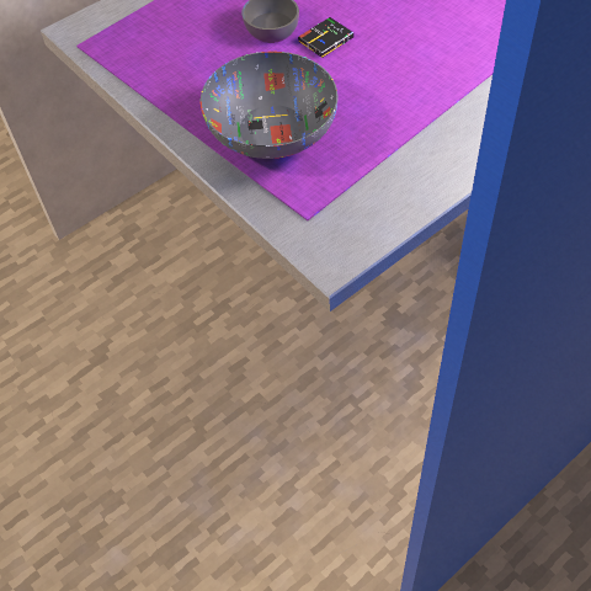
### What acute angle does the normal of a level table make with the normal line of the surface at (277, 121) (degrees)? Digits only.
0

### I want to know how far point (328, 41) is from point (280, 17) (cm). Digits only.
7.9

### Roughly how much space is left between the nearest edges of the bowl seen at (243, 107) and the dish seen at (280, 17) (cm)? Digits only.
6.8

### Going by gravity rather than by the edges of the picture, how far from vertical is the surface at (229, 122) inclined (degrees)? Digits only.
59

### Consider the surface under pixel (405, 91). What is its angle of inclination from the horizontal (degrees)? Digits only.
0

